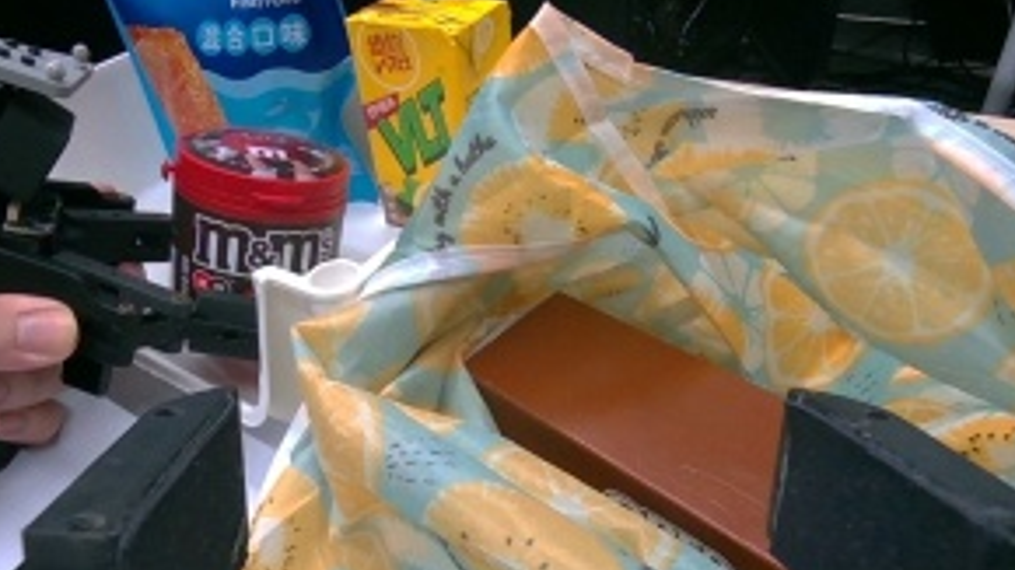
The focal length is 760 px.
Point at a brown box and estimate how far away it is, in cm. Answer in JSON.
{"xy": [617, 407], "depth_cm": 21.3}
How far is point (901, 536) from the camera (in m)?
0.077
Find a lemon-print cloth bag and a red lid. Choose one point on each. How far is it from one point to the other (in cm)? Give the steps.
Lemon-print cloth bag: at (841, 239), depth: about 22.8 cm
Red lid: at (253, 173), depth: about 26.8 cm
Difference in the image plane: about 18.9 cm
Depth difference = 26.8 - 22.8 = 4.0 cm
Distance = sqrt(difference in the image plane^2 + depth difference^2) = sqrt(18.9^2 + 4.0^2) = 19.3 cm
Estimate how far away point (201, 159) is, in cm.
27.0
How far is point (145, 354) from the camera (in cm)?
31.0
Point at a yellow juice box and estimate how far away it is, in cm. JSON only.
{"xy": [428, 40], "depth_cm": 32.0}
